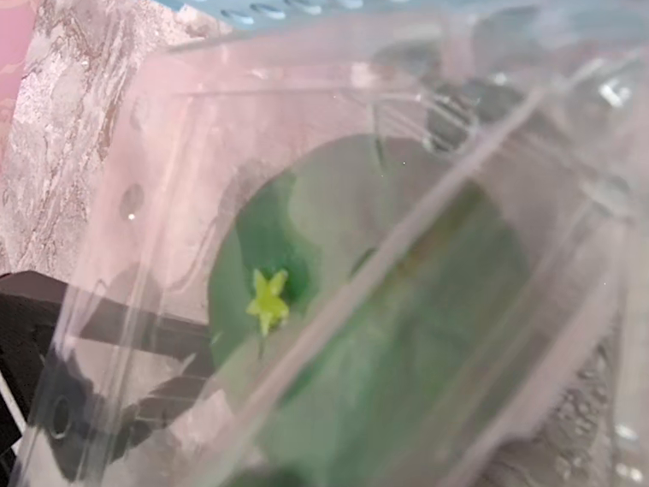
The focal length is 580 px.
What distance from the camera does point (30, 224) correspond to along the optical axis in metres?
0.404

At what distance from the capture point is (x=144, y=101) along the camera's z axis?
0.298m

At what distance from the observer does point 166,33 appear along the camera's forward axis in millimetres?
295

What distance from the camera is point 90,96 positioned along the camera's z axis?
14.04 inches

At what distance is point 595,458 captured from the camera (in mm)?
115

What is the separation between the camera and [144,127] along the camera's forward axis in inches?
11.55

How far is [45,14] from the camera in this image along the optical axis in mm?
450

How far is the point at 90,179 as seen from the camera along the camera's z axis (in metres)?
0.336

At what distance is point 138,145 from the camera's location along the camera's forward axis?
0.294 m
